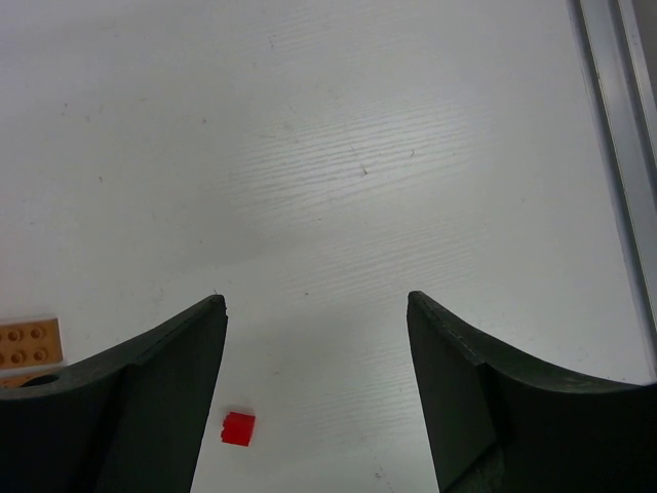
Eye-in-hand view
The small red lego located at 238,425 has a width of 2.1 centimetres.
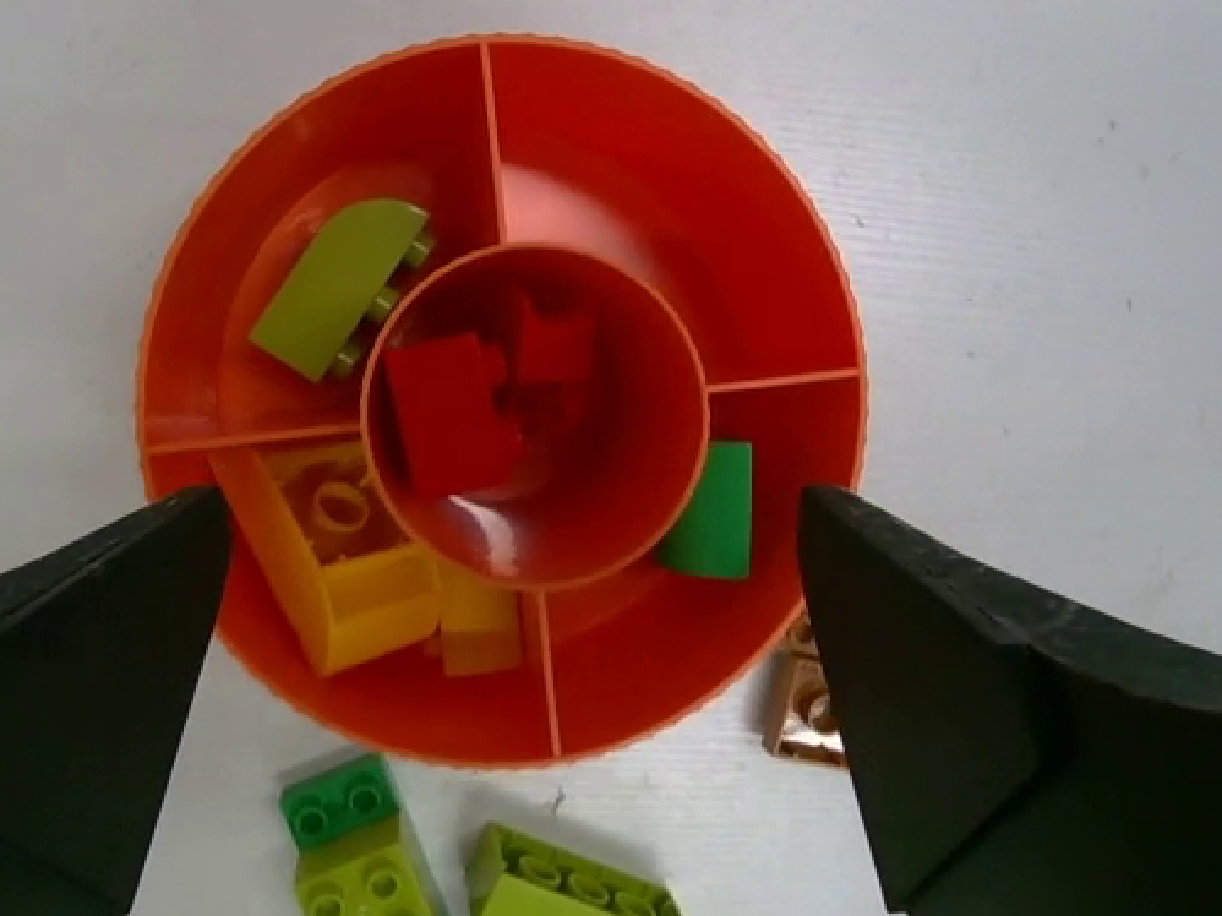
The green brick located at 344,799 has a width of 1.8 centimetres.
